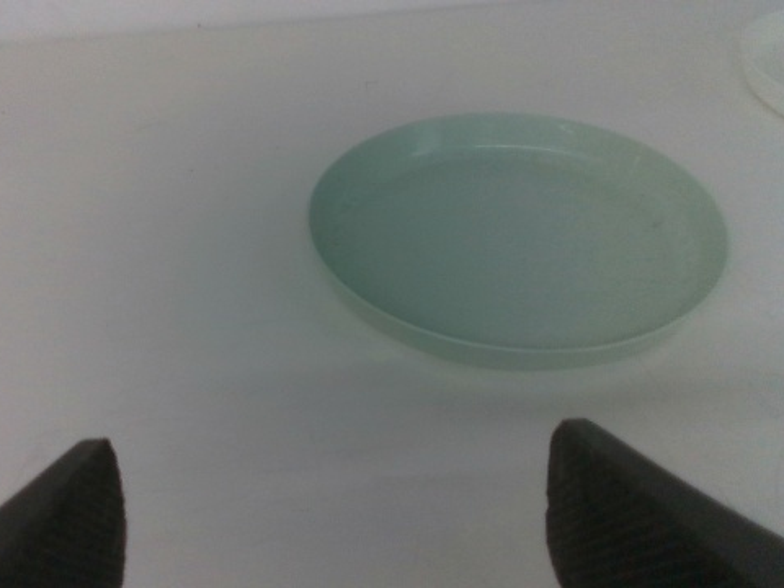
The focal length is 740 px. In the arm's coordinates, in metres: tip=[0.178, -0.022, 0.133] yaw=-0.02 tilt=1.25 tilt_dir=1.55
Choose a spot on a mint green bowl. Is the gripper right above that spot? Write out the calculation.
Mint green bowl: pixel (520, 237)
Spot straight below the gripper: below the image
Gap right in the image ≈ 0.096 m
Gap up in the image ≈ 0.222 m
Image right, in the arm's axes = (cos(yaw), sin(yaw)) = (cos(-0.02), sin(-0.02)) = (1.000, -0.020)
Image up, in the arm's axes = (-sin(yaw), cos(yaw)) = (0.020, 1.000)
Move = gap right · image right + gap up · image up = 0.096 · (1.000, -0.020) + 0.222 · (0.020, 1.000) = (0.100, 0.220) m
Goal = tip + move = (0.178, -0.022) + (0.100, 0.220) = (0.278, 0.198) m
Length of the move = √(0.100² + 0.220²) = 0.242 m
Lined up (within 0.02 m)? 0.242 ≥ 0.02, so no
